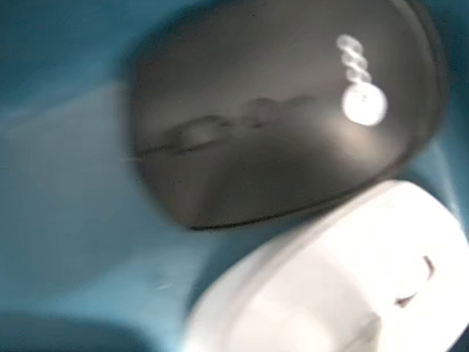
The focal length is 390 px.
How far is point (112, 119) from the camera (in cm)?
13.0
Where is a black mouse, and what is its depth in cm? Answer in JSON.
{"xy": [288, 92], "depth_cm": 10.9}
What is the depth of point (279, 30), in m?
0.107
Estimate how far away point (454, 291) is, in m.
0.127
